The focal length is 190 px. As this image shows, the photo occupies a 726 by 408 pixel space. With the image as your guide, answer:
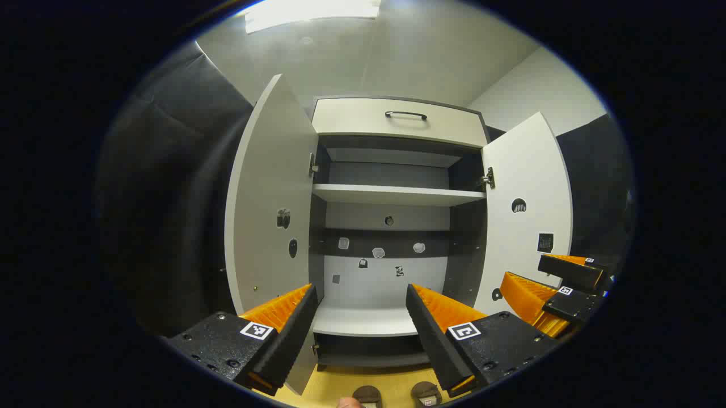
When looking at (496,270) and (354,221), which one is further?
(354,221)

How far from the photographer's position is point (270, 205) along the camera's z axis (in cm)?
24.4

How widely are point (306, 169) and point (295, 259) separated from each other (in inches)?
8.88

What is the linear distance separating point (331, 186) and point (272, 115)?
0.24 meters

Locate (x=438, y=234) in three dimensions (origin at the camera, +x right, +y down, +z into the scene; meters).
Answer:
(0.290, 0.122, 0.645)

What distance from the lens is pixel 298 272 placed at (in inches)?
13.98

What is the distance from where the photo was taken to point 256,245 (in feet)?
0.66

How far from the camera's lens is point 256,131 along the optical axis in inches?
7.08

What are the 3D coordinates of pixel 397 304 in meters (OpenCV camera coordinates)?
(0.139, 0.444, 0.625)

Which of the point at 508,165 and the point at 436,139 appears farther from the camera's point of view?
the point at 436,139

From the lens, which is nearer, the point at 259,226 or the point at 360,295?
the point at 259,226

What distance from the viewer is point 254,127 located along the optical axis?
17.5 centimetres

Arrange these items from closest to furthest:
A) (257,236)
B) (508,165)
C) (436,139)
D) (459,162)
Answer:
(257,236) → (508,165) → (436,139) → (459,162)

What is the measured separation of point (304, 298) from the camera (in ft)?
0.39

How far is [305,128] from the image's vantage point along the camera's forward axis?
34.5 centimetres

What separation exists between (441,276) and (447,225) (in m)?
0.24

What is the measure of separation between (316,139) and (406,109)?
26.1cm

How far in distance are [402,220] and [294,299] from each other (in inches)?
22.37

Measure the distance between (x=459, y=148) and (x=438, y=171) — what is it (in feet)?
0.71

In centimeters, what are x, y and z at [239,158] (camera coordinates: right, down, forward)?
(-14.3, -6.3, 16.8)

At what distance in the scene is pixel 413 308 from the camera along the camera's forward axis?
0.384ft

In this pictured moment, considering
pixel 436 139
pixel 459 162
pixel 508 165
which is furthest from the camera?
pixel 459 162

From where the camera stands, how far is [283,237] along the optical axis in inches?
11.39
